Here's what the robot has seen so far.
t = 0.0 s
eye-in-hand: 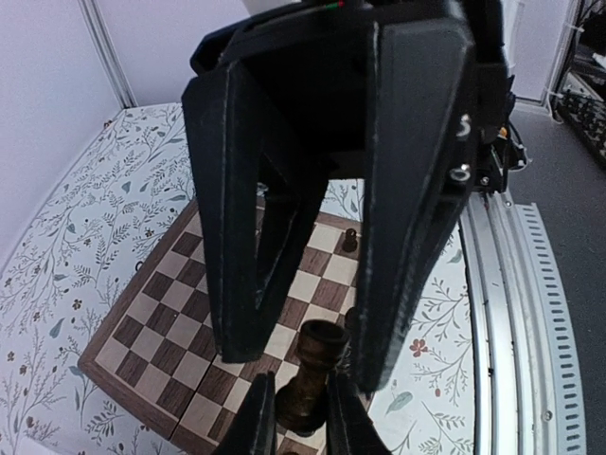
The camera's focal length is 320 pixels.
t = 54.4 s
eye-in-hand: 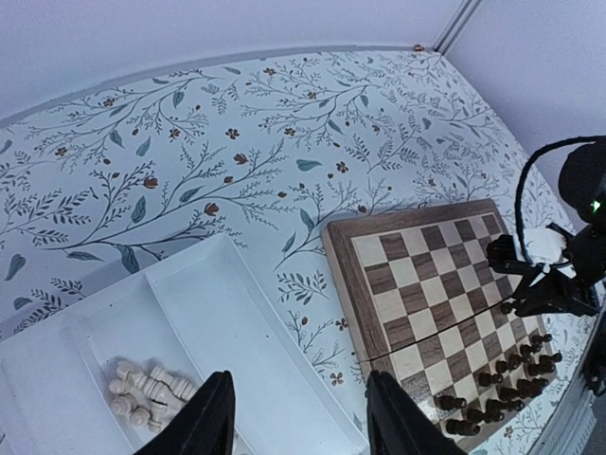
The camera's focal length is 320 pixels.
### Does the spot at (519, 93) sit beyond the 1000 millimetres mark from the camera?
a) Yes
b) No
b

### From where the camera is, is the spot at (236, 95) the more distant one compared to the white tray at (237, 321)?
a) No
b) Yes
b

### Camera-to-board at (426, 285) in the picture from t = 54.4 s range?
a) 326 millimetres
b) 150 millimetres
a

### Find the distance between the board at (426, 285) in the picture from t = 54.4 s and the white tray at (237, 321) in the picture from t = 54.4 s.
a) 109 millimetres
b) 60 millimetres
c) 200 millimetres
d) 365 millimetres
c

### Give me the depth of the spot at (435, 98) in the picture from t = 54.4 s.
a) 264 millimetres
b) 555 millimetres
b

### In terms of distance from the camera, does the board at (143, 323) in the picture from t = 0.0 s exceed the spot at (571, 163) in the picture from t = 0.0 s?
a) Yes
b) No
b

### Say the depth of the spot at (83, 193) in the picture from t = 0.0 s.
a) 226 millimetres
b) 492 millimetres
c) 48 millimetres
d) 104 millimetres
b

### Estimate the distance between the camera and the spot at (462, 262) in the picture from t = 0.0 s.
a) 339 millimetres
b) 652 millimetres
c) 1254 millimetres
a

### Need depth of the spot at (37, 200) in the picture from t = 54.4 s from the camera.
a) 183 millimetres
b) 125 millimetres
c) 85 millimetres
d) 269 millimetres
d

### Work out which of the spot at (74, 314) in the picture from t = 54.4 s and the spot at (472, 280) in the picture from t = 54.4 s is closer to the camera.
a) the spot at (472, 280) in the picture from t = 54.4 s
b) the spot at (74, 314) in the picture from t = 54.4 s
b

